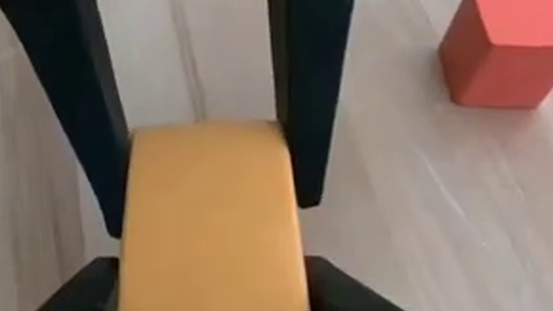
Find the depth of the spot at (218, 262).
A) 49 mm
B) 184 mm
C) 25 mm
D) 95 mm
-> D)
Camera-to-red cube seen at (513, 44) range?
A) 113 mm
B) 210 mm
-> B)
Okay, the spot at (33, 159) versus the spot at (149, 260): which one's closer to the camera?
A) the spot at (149, 260)
B) the spot at (33, 159)
-> A)
If I'm looking through this camera, how far away is the spot at (246, 268)?
A) 48 mm
B) 95 mm
-> B)
If I'm looking through this camera, how far away is the spot at (443, 218)?
A) 206 mm
B) 112 mm
-> A)
Distance of the spot at (33, 159) relative to the red cube seen at (513, 44)?
A) 627 mm
B) 156 mm
C) 78 mm
D) 313 mm
-> B)
Depth of the spot at (96, 145) from the viewer?
A) 50 mm
B) 74 mm
C) 109 mm
-> C)
